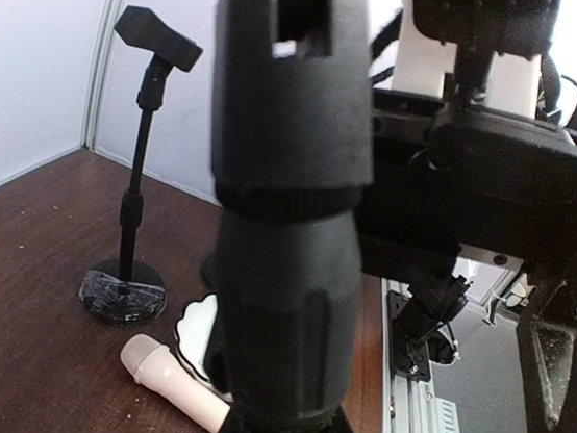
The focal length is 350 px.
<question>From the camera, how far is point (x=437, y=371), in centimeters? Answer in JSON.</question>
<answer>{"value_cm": 49}</answer>
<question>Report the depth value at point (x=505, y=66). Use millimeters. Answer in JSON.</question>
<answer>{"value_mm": 127}</answer>
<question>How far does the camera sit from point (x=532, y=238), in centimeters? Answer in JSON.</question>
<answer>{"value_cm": 10}</answer>
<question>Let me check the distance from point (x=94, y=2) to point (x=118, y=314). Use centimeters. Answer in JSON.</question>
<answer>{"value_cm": 62}</answer>
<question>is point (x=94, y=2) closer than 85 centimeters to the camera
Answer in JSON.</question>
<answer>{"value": true}</answer>
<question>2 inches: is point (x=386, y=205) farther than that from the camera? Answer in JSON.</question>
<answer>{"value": true}</answer>
